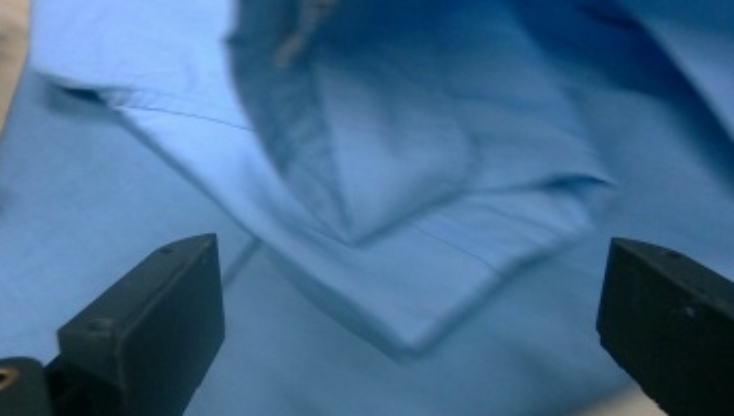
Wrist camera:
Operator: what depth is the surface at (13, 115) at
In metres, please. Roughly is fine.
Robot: 0.18 m
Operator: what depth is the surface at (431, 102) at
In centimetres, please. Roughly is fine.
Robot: 17 cm
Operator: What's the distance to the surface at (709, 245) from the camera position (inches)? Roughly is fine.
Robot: 5 in
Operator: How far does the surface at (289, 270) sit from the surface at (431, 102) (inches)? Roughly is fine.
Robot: 3 in
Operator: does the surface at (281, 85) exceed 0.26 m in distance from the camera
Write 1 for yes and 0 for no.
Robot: 0
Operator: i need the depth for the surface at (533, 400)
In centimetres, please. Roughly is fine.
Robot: 11 cm
